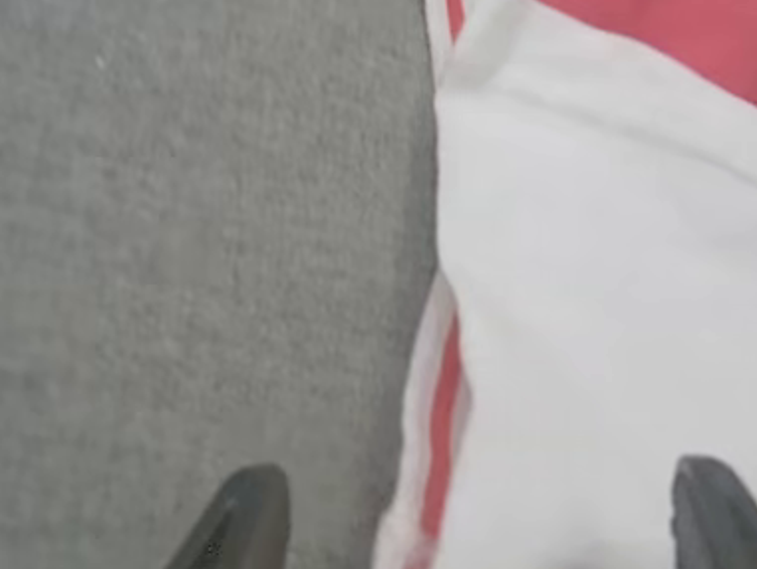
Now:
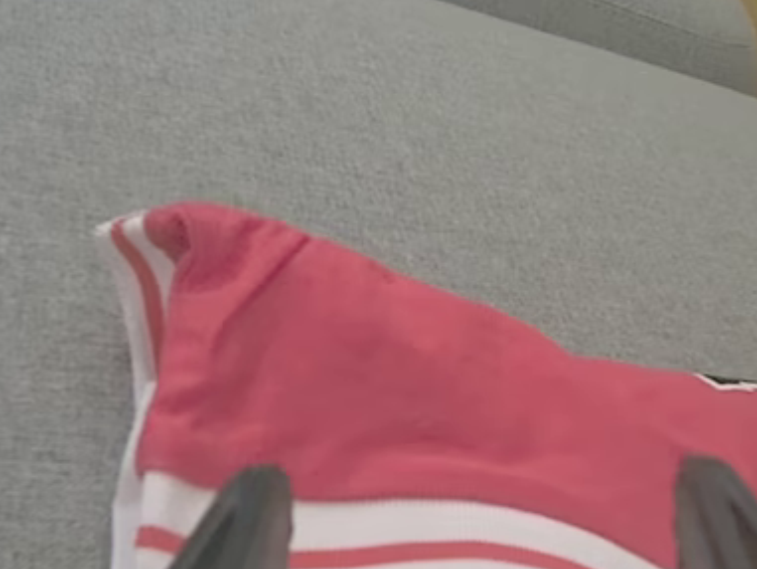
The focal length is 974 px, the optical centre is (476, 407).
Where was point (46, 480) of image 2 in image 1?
[387, 75]
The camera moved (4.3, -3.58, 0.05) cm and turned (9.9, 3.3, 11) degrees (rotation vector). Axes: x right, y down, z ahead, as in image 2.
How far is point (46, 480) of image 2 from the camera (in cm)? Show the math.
Match in image 1: (387, 75)
Lens distortion: small
Corrected for the turn = (387, 75) rotated by (-9.9, -3.3, -11) degrees = (291, 278)
Disparity in x = 291 − 46 = 245 px
Pixels from centre = 291 − 476 = -185 px
Depth = (focal length × move right − pixels from centre × move ahead) / disparity = (974 × 4.3 − (-185) × 0.05) / 245 = (4188.2 − (-9.25)) / 245 = 4197.45 / 245 = 17.1 cm
